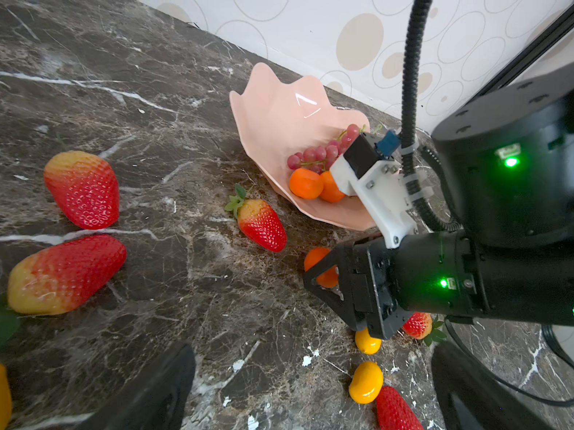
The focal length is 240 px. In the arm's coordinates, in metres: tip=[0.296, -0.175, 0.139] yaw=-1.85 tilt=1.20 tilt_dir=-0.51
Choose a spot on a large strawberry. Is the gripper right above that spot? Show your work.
Large strawberry: at (257, 218)
Spot straight below the gripper: (218, 391)
Gap right in the image ≈ 0.001 m
Gap up in the image ≈ 0.130 m
Image right, in the arm's axes = (cos(yaw), sin(yaw)) = (cos(-1.85), sin(-1.85)) = (-0.276, -0.961)
Image up, in the arm's axes = (-sin(yaw), cos(yaw)) = (0.961, -0.276)
Move = gap right × image right + gap up × image up = 0.001 × (-0.276, -0.961) + 0.130 × (0.961, -0.276) = (0.125, -0.037) m
Goal = tip + move = (0.296, -0.175) + (0.125, -0.037) = (0.421, -0.212) m
Distance to move = √(0.125² + (-0.037)²) = 0.130 m
Lined up (within 0.02 m)? 0.130 ≥ 0.02, so no
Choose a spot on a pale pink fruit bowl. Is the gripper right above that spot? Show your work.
Pale pink fruit bowl: at (286, 117)
Spot straight below the gripper: (218, 391)
Gap right in the image ≈ 0.019 m
Gap up in the image ≈ 0.314 m
Image right, in the arm's axes = (cos(yaw), sin(yaw)) = (cos(-1.85), sin(-1.85)) = (-0.276, -0.961)
Image up, in the arm's axes = (-sin(yaw), cos(yaw)) = (0.961, -0.276)
Move = gap right × image right + gap up × image up = 0.019 × (-0.276, -0.961) + 0.314 × (0.961, -0.276) = (0.297, -0.105) m
Goal = tip + move = (0.296, -0.175) + (0.297, -0.105) = (0.593, -0.280) m
Distance to move = √(0.297² + (-0.105)²) = 0.315 m
Lined up (within 0.02 m)? 0.315 ≥ 0.02, so no
